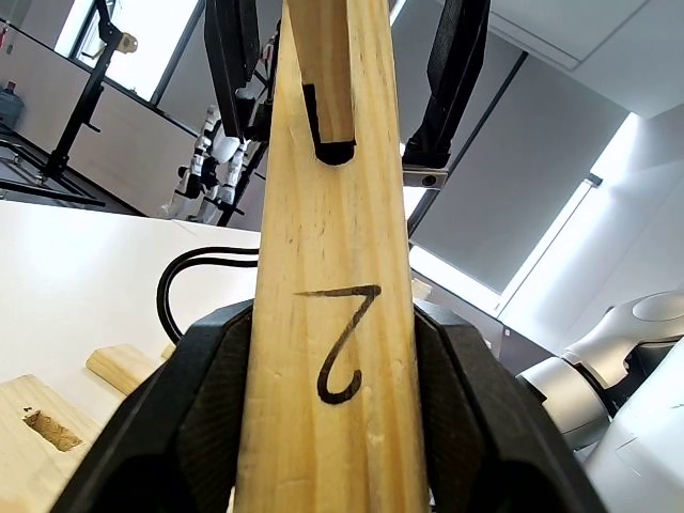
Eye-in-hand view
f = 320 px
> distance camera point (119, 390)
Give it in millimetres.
About 315 mm.
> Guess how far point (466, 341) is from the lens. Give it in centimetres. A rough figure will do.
About 7 cm.
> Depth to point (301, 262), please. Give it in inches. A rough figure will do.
About 4 in.
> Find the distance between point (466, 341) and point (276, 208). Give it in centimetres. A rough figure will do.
About 7 cm.
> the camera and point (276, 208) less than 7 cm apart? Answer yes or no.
No.
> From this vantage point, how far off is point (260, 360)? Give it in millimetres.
About 78 mm.
